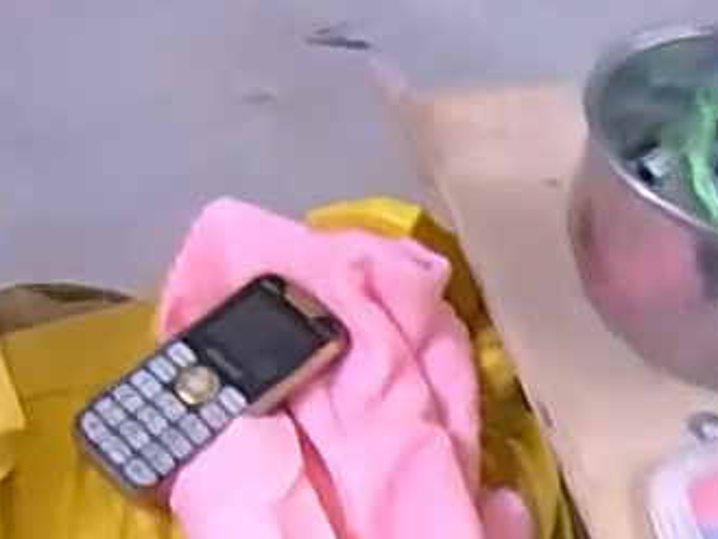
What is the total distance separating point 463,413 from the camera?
0.590m

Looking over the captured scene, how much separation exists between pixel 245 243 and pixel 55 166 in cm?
108.4

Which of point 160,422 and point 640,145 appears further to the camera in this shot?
point 640,145

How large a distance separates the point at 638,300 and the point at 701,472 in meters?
0.088

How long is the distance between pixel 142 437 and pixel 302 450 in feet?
0.229

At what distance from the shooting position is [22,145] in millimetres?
1638

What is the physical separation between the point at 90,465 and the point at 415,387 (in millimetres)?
150

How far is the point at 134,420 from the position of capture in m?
0.554

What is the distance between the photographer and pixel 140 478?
541mm

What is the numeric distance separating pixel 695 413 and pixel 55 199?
1220mm

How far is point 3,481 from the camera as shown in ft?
1.895

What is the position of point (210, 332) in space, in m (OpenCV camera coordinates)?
(-0.068, 0.029, 0.585)

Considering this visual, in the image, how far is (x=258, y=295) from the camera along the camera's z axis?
0.598 metres

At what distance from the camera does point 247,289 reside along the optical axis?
597 mm

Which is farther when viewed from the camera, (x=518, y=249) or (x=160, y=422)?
(x=518, y=249)

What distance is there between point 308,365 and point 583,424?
12.1 centimetres

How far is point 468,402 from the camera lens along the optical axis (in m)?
0.596

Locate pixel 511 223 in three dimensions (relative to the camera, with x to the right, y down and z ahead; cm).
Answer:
(7.2, -2.1, 63.0)

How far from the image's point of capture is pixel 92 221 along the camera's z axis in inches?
64.21

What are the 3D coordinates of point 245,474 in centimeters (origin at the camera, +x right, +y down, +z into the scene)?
(-4.8, 8.7, 53.7)
